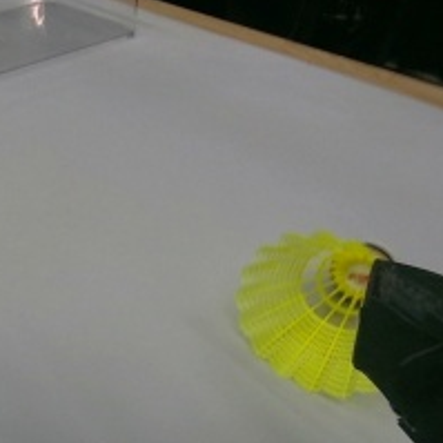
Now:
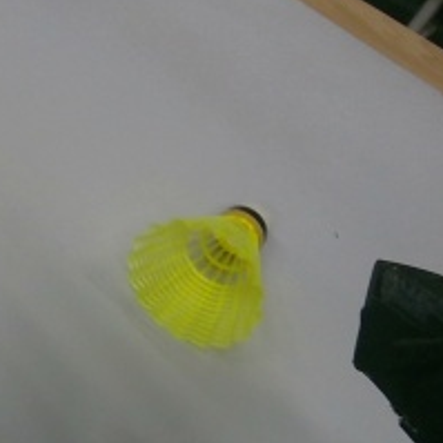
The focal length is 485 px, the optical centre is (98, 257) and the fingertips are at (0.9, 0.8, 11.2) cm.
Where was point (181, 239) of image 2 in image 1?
[295, 279]
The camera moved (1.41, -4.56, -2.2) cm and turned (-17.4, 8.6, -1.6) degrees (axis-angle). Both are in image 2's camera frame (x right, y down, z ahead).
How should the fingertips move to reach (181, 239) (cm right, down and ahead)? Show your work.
Same point in image 1: (295, 279)
Lens distortion: small
Without the rotation = (295, 279) rotated by (17.4, -8.6, 1.6) degrees = (220, 136)
Shift in y = 136 - 239 = -103 px
Pixels from centre = 136 - 257 = -121 px
Depth = (focal length · move down - pixels from centre · move ahead) / shift = (485 · (-4.56) - (-121) · (-2.2)) / (-103) = (-2211.6 - 266.2) / (-103) = -2477.8 / (-103) = 24.1 cm
Right of the camera = (x - centre x) · depth / focal length = (181 - 98) · 24.1 / 485 = 4.1 cm
Down from the camera = (y - centre y) · depth / focal length = (239 - 257) · 24.1 / 485 = -0.9 cm
Offset = (right, down, depth) - fingertips = (4.1, -0.9, 24.1) - (0.9, 0.8, 11.2) = (3.2, -1.7, 12.9) cm
Between the fingers? no
